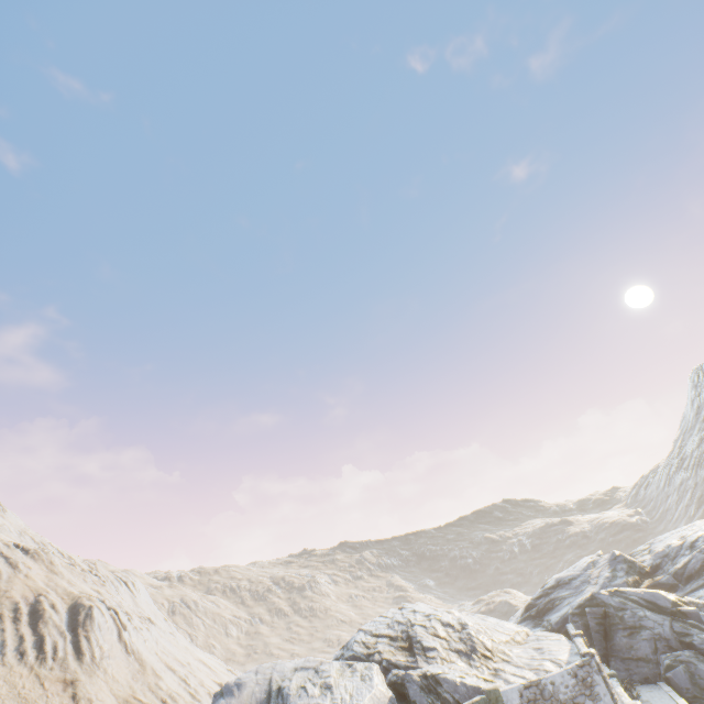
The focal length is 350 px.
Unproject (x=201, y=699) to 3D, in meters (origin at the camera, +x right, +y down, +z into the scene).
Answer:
(-13.65, 31.55, 32.00)

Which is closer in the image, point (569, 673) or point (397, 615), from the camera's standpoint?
point (569, 673)

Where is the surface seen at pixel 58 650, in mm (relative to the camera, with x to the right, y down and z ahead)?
(-24646, 25108, 29594)

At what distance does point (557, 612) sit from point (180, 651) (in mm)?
42773

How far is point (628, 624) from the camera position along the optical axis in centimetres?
2392

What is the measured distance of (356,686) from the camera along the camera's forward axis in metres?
18.3

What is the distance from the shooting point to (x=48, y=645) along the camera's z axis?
1169 inches

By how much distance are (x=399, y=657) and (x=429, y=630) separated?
146 inches

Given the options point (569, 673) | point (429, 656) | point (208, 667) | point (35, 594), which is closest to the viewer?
point (569, 673)

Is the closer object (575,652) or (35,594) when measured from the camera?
(575,652)

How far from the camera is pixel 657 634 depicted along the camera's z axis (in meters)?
22.6

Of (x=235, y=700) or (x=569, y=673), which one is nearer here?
(x=569, y=673)

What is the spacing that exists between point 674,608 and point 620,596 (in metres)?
2.97

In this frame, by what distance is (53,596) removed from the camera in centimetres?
3534

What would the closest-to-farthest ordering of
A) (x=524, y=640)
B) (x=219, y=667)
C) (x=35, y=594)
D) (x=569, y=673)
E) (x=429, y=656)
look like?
(x=569, y=673) → (x=429, y=656) → (x=524, y=640) → (x=35, y=594) → (x=219, y=667)

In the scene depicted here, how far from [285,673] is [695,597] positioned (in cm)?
3034

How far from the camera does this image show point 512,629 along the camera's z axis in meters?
29.5

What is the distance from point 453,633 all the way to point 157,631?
3816cm

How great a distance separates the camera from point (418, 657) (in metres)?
22.4

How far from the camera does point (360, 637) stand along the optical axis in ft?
83.5

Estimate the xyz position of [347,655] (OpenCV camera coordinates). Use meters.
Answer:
(-0.33, 20.08, 23.33)

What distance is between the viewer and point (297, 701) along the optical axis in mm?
17297

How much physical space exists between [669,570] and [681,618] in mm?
9060
